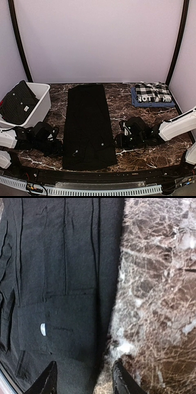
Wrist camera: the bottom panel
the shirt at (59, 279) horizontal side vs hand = Left.
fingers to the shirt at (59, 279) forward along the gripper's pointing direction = 0.047 m.
